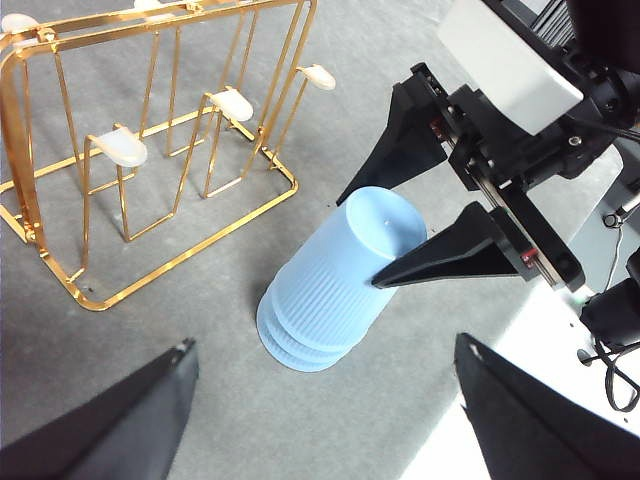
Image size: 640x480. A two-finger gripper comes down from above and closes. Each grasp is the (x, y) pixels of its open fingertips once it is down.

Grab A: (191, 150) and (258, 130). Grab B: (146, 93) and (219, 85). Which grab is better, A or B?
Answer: A

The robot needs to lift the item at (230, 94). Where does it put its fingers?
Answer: [[184, 145], [252, 120]]

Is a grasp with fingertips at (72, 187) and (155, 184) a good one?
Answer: Yes

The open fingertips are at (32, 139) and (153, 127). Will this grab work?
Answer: No

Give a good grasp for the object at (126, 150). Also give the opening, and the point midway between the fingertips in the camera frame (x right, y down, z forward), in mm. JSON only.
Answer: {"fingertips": [[62, 193], [156, 157]], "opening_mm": 58, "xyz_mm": [-124, -38, 263]}

